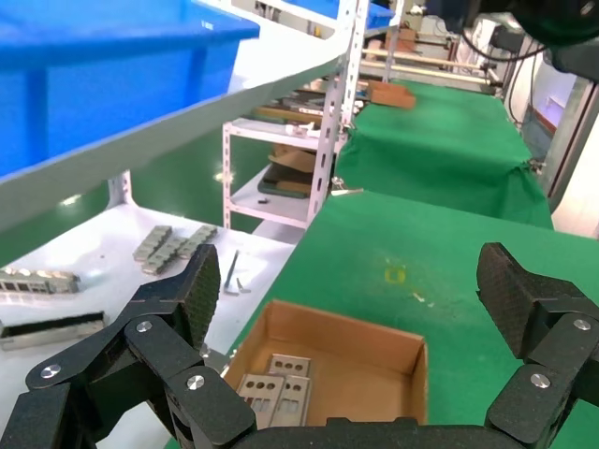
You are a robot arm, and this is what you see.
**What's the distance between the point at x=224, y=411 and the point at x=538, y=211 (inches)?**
52.7 inches

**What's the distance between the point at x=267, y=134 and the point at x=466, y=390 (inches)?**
48.9 inches

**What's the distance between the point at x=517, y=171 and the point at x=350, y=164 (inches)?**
20.3 inches

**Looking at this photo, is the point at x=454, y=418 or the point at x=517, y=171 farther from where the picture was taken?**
The point at x=517, y=171

